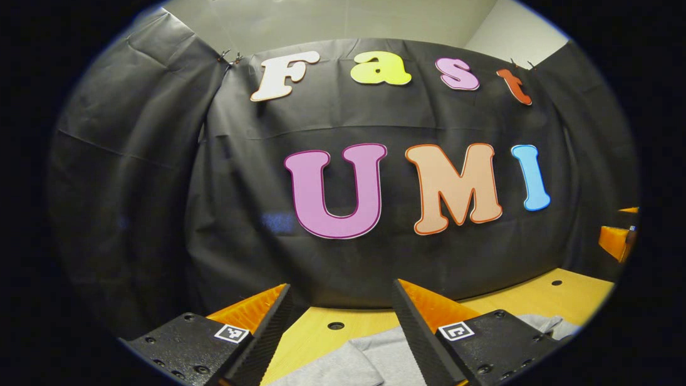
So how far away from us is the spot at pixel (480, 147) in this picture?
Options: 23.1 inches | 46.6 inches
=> 23.1 inches
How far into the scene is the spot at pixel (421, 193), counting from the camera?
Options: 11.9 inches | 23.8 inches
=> 23.8 inches
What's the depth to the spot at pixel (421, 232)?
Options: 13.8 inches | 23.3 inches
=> 23.3 inches
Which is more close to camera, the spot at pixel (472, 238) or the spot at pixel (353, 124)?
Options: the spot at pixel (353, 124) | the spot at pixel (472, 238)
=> the spot at pixel (472, 238)
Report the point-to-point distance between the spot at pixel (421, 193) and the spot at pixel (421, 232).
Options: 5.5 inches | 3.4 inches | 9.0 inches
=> 5.5 inches
